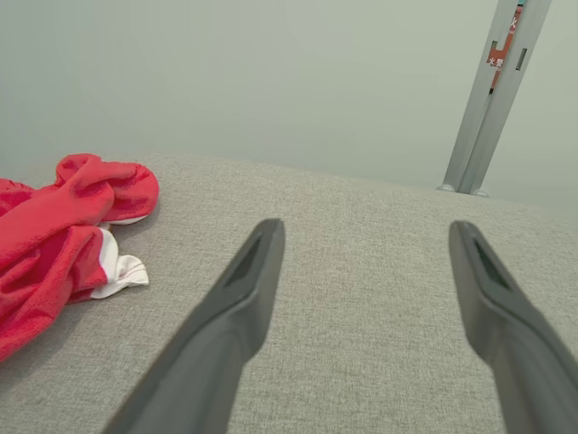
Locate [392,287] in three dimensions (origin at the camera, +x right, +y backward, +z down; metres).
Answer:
(0.074, -0.289, 0.050)

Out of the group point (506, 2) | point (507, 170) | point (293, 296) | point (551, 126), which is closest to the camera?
point (293, 296)

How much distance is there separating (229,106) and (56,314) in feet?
1.841

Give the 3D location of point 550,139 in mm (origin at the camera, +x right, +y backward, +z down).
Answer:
(463, -676, -138)

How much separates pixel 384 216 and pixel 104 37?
586 mm

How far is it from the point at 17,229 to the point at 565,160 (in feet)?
2.606

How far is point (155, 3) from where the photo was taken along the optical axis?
673 millimetres

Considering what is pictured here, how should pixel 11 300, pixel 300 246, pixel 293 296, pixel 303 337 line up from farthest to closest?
1. pixel 300 246
2. pixel 293 296
3. pixel 303 337
4. pixel 11 300

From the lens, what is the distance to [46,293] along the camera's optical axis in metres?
0.229

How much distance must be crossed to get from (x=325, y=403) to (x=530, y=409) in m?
0.171

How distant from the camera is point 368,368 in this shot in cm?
23.2

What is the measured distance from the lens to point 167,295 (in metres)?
0.275

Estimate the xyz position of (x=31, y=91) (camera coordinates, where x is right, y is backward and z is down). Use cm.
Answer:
(-44.4, -78.2, -21.9)

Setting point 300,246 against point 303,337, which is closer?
point 303,337

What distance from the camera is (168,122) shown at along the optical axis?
773 millimetres

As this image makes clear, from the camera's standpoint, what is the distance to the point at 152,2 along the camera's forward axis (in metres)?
0.673

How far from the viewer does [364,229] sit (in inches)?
13.76

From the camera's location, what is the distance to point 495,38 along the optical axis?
612mm

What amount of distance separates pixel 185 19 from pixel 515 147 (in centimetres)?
59.6

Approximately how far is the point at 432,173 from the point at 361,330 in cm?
55.9

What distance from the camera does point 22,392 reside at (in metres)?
0.219

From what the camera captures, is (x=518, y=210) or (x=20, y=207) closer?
(x=20, y=207)

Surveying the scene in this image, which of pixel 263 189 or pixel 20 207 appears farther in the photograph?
pixel 263 189
